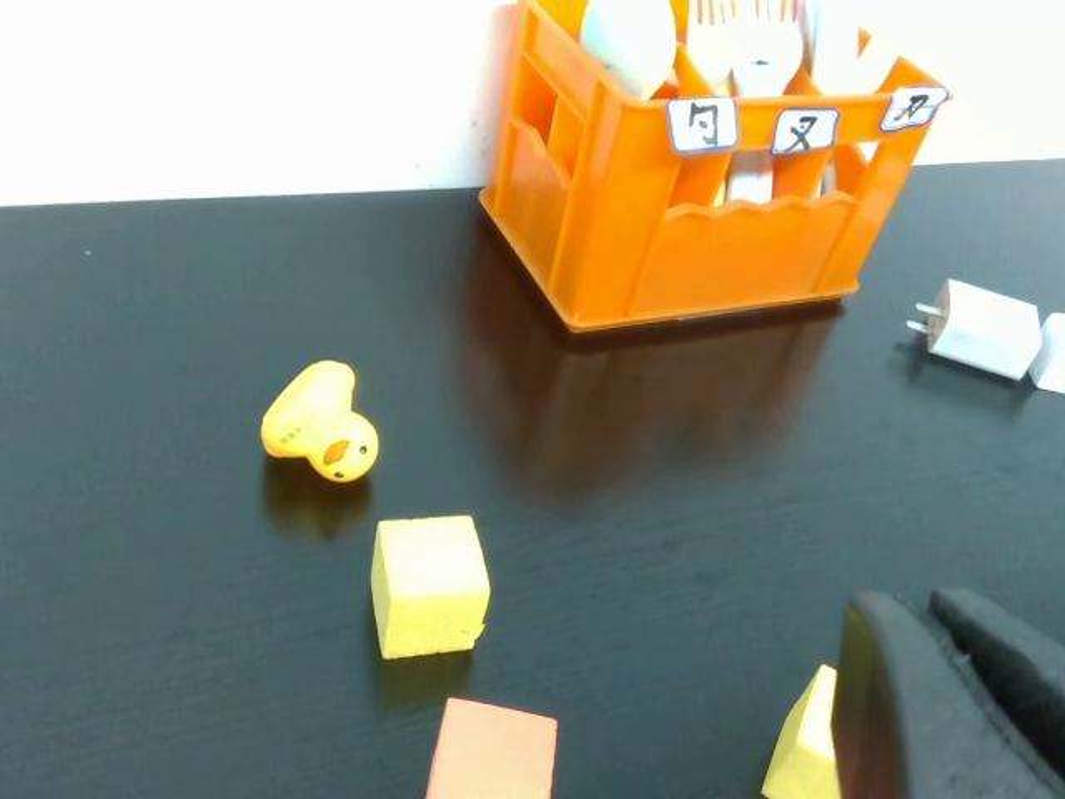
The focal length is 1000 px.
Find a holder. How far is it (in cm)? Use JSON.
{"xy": [734, 232], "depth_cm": 52.8}
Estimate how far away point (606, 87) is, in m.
0.457
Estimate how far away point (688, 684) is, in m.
0.383
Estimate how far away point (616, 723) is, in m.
0.364
